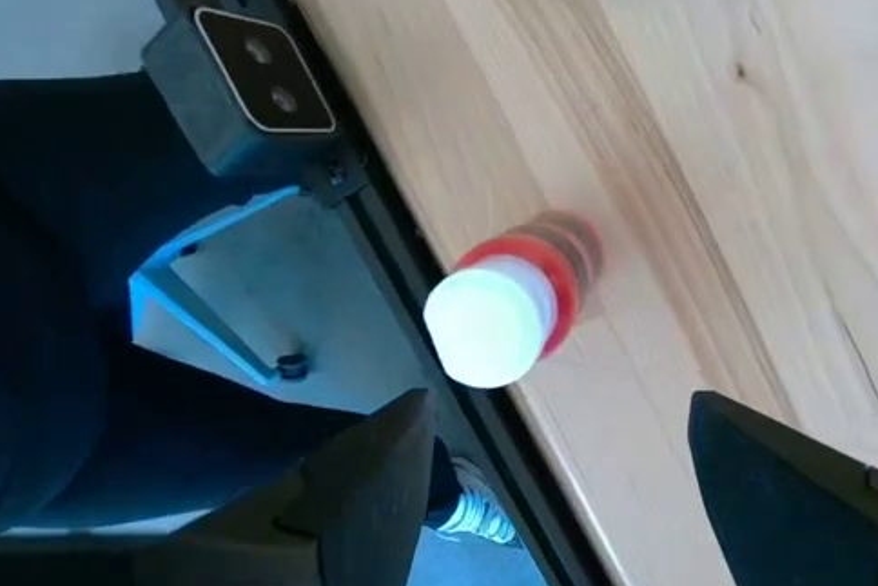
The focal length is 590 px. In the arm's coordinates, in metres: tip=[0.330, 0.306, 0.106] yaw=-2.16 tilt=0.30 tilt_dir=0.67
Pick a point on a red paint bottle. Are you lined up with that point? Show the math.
Red paint bottle: pixel (507, 318)
Where the gripper would land: (631, 285)
Error right in the image: about -0.017 m
Error up in the image: about 0.013 m (measured parallel to the ground, though from here the point appears below the landing spot)
Image right, in the arm's axes = (cos(yaw), sin(yaw)) = (cos(-2.16), sin(-2.16)) = (-0.556, -0.831)
Image up, in the arm's axes = (-sin(yaw), cos(yaw)) = (0.831, -0.556)
Move = error right * image right + error up * image up = -0.017 * (-0.556, -0.831) + 0.013 * (0.831, -0.556) = (0.020, 0.007) m
Target = tip + move = (0.330, 0.306) + (0.020, 0.007) = (0.350, 0.313) m
Length of the move = sqrt(0.020^2 + 0.007^2) = 0.021 m
Lined up (within 0.02 m)? 0.021 >= 0.02, so no
